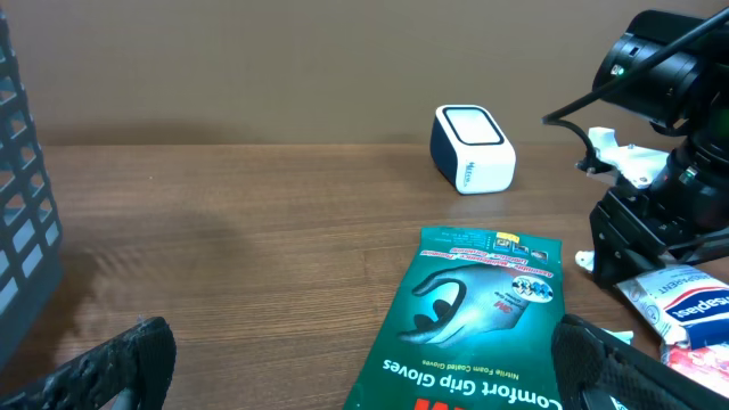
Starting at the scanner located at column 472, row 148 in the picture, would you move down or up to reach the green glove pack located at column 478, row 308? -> down
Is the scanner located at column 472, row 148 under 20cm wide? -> Yes.
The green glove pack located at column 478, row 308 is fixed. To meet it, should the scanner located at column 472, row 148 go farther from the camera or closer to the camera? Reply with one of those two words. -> closer
